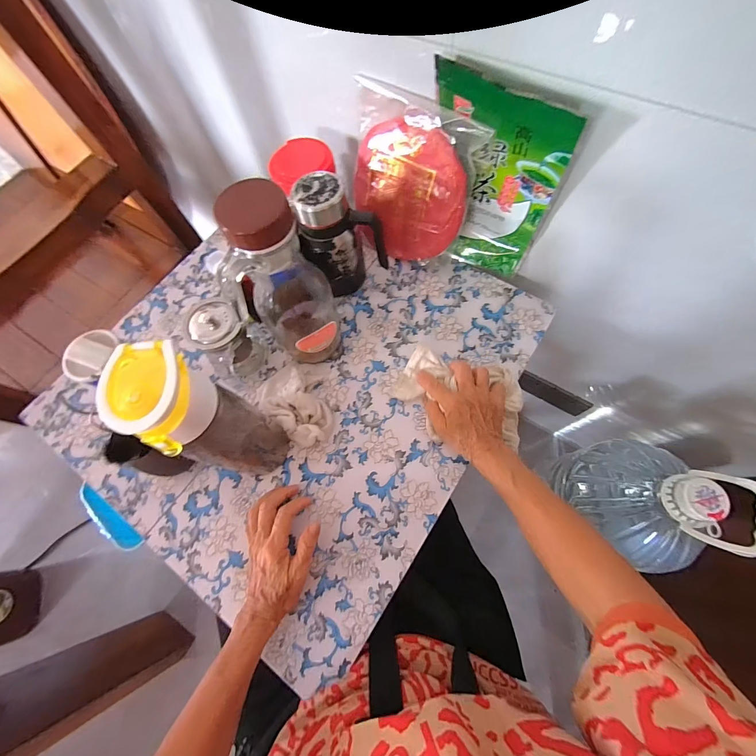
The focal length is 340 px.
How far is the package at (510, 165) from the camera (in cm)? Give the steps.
Edges: (529, 95), (456, 258)
Real span ≈ 23.9 cm
Span in pixels = √((529 − 456)² + (258 − 95)²) = 179 px
Distance from the camera = focal length × real span / span in pixels = 340 × 23.9 / 179 = 45.4 cm
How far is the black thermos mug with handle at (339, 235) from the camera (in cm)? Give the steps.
Edges: (311, 172), (386, 268)
Real span ≈ 17.5 cm
Span in pixels = √((386 − 311)² + (268 − 172)²) = 122 px
Distance from the camera = focal length × real span / span in pixels = 340 × 17.5 / 122 = 48.8 cm
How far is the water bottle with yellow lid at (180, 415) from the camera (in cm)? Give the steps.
Edges: (99, 418), (285, 433)
Real span ≈ 19.7 cm
Span in pixels = √((285 − 99)² + (433 − 418)²) = 187 px
Distance from the camera = focal length × real span / span in pixels = 340 × 19.7 / 187 = 35.8 cm
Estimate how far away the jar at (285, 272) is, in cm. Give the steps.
Edges: (231, 184), (318, 363)
Real span ≈ 23.7 cm
Span in pixels = √((318 − 231)² + (363 − 184)²) = 199 px
Distance from the camera = focal length × real span / span in pixels = 340 × 23.7 / 199 = 40.5 cm
